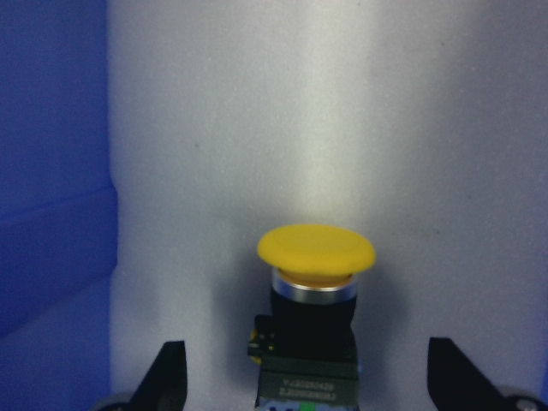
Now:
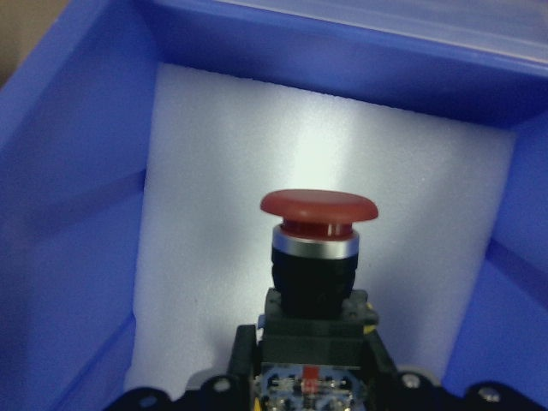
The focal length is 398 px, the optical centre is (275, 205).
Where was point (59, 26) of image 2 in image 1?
out of view
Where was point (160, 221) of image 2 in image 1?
[135, 34]
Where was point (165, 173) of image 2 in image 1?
out of view
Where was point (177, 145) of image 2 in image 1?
out of view
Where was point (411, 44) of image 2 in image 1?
out of view
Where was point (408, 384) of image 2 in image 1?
on the gripper
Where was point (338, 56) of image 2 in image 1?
out of view
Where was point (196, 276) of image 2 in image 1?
[194, 112]
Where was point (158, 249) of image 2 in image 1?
[137, 78]
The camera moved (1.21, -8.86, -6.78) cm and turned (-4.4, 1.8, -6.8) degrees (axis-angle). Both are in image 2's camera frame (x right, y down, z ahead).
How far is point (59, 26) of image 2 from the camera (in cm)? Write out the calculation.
In image 1: out of view, so can't triangulate
Estimated depth ≈ 12.7 cm
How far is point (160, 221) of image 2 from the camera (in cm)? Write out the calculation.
In image 1: (135, 34)
Lens distortion: small
Corrected for the turn = (135, 34) rotated by (4.4, -1.8, 6.8) degrees = (139, -23)
Parallax in y = -23 − 221 = -244 px
Pixels from centre = -23 − 205 = -228 px
Depth = (focal length × move down − pixels from centre × move ahead) / parallax = (398 × (-8.86) − (-228) × (-6.78)) / (-244) = (-3526.28 − 1545.84) / (-244) = -5072.12 / (-244) = 20.8 cm
